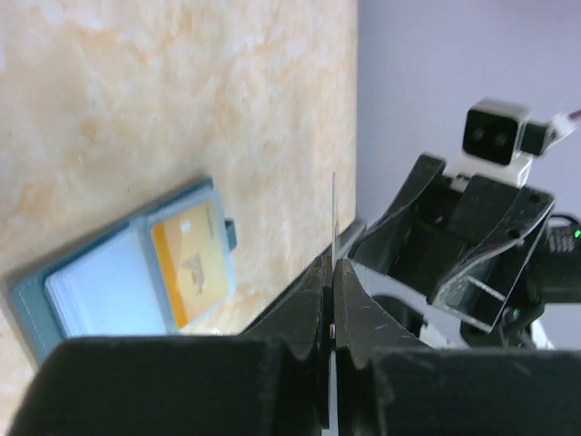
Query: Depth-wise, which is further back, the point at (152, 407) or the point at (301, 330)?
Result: The point at (301, 330) is deeper.
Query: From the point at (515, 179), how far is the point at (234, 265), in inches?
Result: 9.9 in
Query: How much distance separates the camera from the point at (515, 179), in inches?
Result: Close to 10.9 in.
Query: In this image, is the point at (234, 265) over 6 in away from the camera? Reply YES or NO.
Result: YES
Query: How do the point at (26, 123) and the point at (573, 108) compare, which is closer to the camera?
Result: Closer: the point at (26, 123)
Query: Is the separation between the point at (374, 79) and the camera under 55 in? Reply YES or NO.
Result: YES
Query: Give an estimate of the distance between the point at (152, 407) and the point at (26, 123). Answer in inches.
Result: I get 8.3 in.
